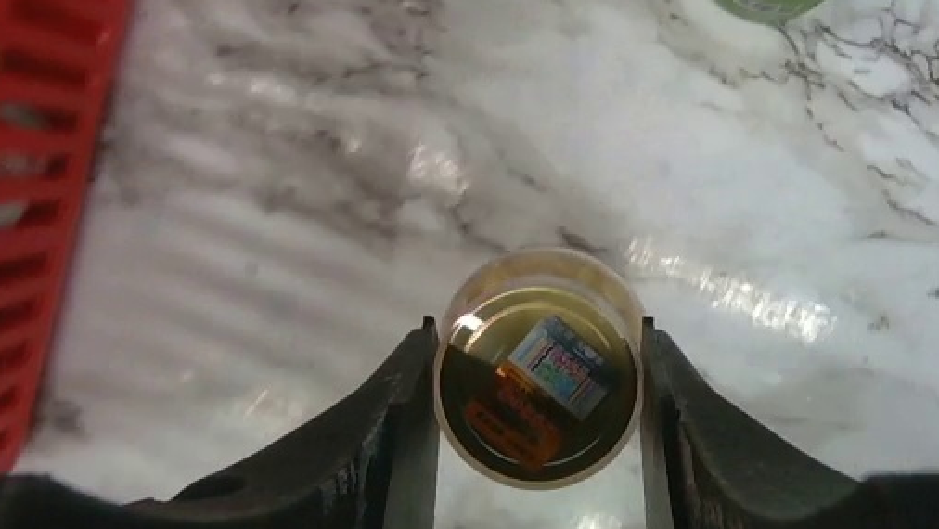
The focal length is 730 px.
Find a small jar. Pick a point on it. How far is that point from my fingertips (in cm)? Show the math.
Where the fingertips would meet: pixel (544, 349), depth ≈ 14.9 cm
Small jar: pixel (539, 370), depth ≈ 13.5 cm
Forward = object depth − fingertip depth = 13.5 − 14.9 = -1.4 cm
Right of the fingertips ≈ -0.1 cm
Down from the fingertips ≈ 0.2 cm
Straight-line distance = √(forward² + right² + down²) = √((-1.4)² + (-0.1)² + 0.2²) = 1.4 cm
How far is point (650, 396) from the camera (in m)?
0.106
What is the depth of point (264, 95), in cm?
23.7
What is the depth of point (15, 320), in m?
0.213
